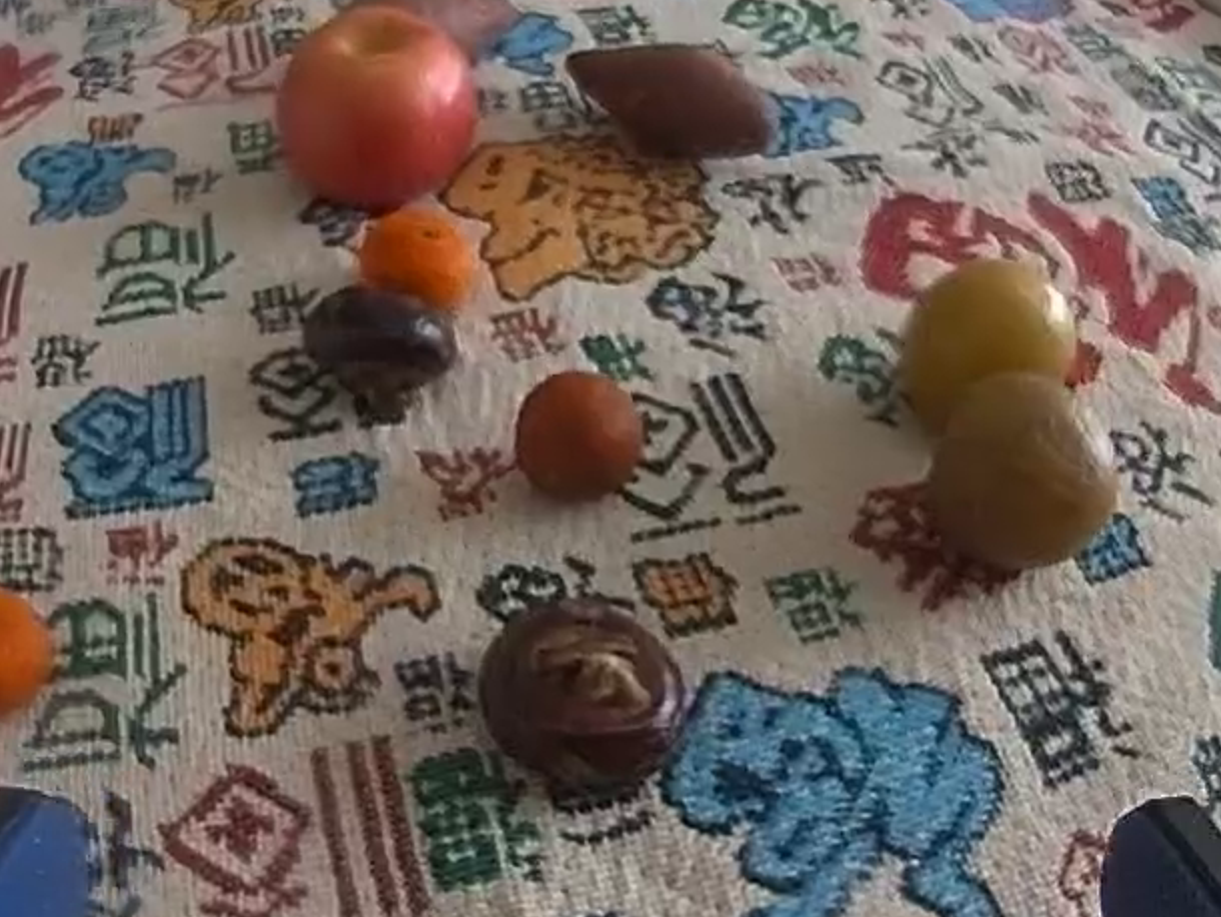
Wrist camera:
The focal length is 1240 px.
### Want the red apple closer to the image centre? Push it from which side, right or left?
left

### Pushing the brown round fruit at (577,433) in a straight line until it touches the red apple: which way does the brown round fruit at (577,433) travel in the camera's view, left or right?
left

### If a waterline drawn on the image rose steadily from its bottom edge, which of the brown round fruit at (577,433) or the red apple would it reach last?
the red apple

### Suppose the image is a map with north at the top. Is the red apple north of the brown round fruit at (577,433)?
yes

